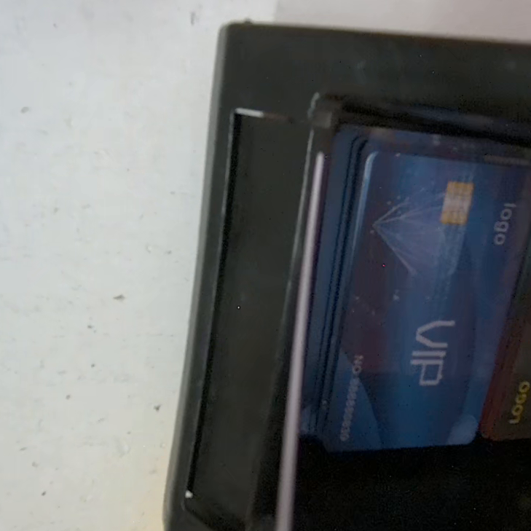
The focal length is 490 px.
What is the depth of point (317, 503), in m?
0.134
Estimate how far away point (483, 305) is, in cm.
15.2
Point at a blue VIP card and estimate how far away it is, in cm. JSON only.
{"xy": [425, 229], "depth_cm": 13.7}
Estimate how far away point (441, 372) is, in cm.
15.4
